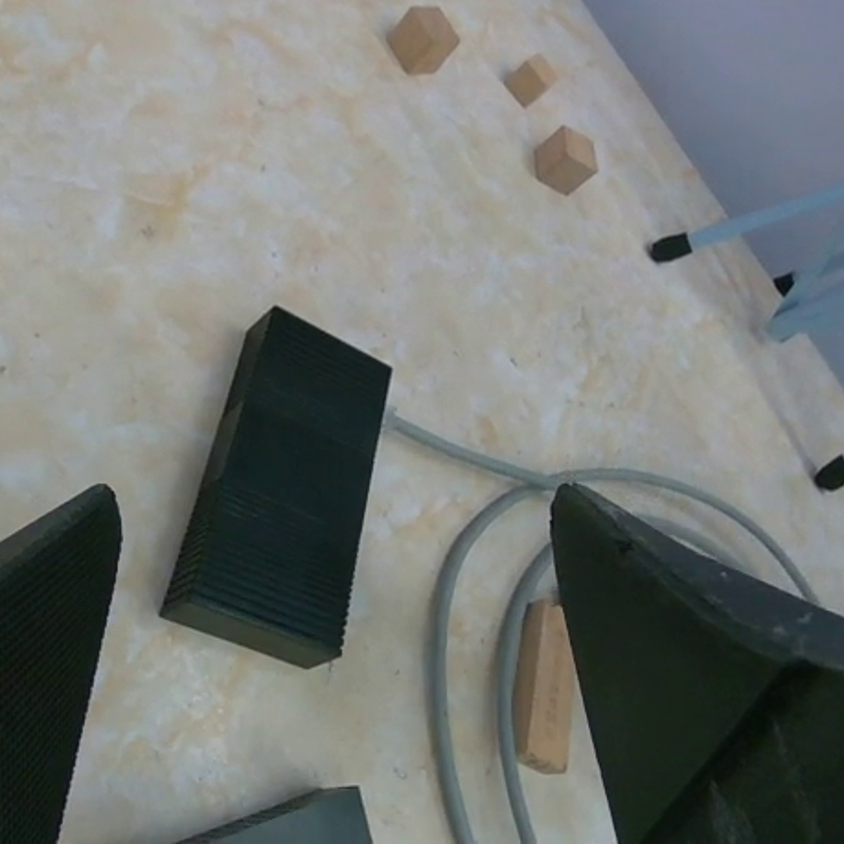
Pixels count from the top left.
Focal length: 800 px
Question: How far ahead of the fingertips, along the gripper's axis, is the switch? A rough figure will do.
Answer: 10 centimeters forward.

Question: Relative to my gripper, is the switch on the left or the right?
Answer: Confirmed: left.

